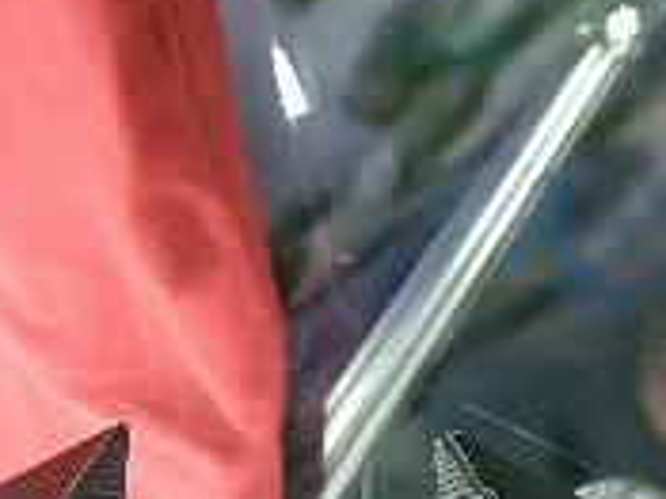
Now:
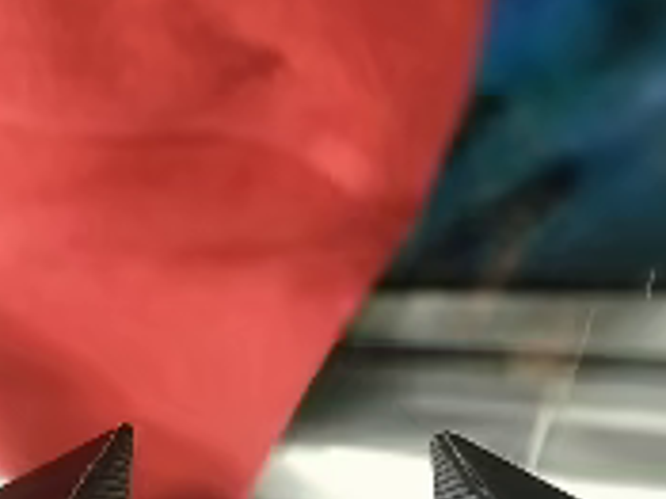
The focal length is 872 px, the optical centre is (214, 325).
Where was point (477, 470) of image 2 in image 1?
on the gripper
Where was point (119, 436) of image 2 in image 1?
on the gripper
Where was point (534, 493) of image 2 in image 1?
on the gripper
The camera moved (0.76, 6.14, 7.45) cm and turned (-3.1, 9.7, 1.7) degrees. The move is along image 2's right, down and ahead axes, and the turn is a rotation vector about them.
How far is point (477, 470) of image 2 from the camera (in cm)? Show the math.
In image 1: it moves with the camera, so can't triangulate
Depth by eye ≈ 14.3 cm
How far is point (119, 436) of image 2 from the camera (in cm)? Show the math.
In image 1: it moves with the camera, so can't triangulate
Depth by eye ≈ 16.1 cm
